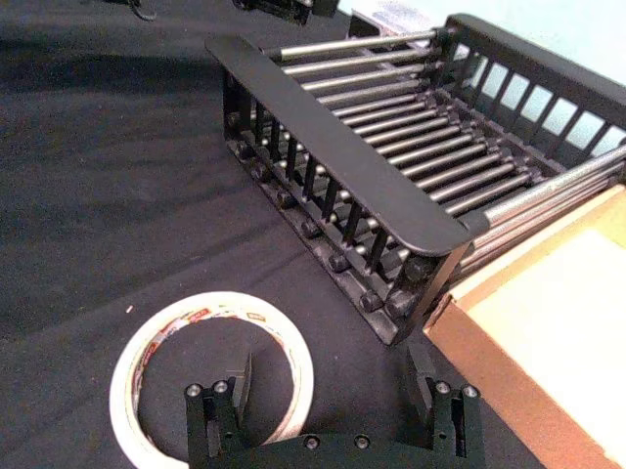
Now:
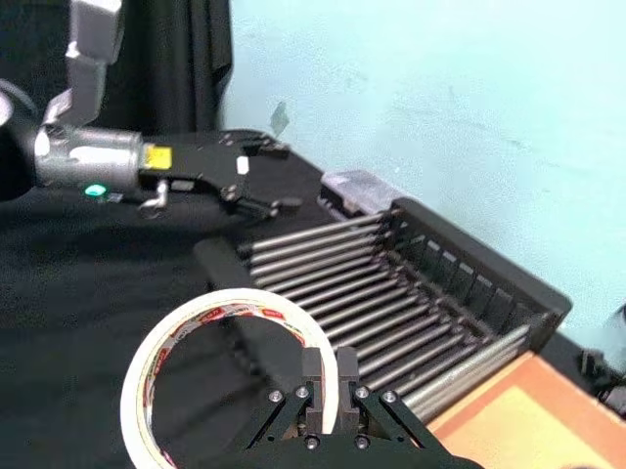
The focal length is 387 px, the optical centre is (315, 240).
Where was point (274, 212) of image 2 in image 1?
[307, 2]
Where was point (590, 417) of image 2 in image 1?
out of view
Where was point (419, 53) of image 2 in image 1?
out of view
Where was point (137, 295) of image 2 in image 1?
[139, 127]
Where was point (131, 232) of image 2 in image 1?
[125, 64]
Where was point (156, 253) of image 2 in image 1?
[158, 86]
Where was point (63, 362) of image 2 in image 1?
[57, 189]
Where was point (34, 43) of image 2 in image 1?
out of view
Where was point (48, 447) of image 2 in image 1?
[50, 272]
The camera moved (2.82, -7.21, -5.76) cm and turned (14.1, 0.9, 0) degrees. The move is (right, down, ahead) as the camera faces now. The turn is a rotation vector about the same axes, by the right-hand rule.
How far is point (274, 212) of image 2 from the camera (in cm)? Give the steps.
In image 1: (307, 2)
Lens distortion: small
Corrected for the turn = (307, 2) rotated by (-14.1, -0.9, 0) degrees = (302, 118)
Shift in y = 118 − 212 = -94 px
Pixels from centre = 118 − 240 = -122 px
Depth = (focal length × move down − pixels from centre × move ahead) / shift = (387 × (-7.21) − (-122) × (-5.76)) / (-94) = (-2790.27 − 702.72) / (-94) = -3492.99 / (-94) = 37.2 cm
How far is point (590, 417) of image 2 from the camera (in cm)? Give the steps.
In image 1: out of view, so can't triangulate
Estimated depth ≈ 31.6 cm
